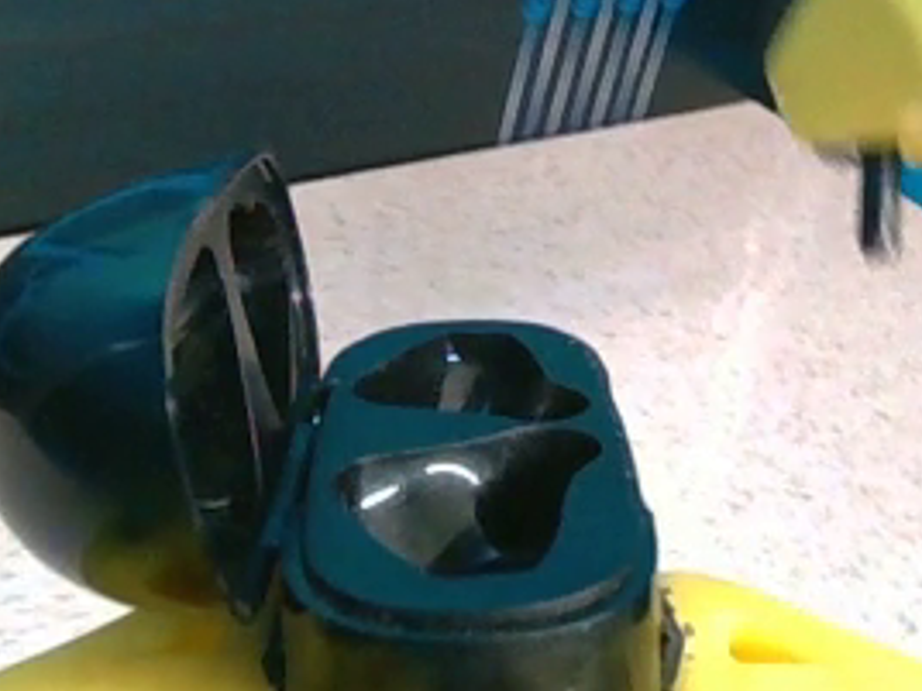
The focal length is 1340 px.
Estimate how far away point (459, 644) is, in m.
0.068
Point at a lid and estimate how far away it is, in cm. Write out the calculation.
Location: (142, 359)
Opposite edges: (112, 198), (175, 603)
Apparent size = √((175 − 112)² + (603 − 198)²) = 410 px
Physical size ≈ 2.5 cm
Distance = focal length × physical size / apparent size = 1340 × 2.5 / 410 = 8.2 cm
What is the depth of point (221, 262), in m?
0.088
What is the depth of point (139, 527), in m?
0.076
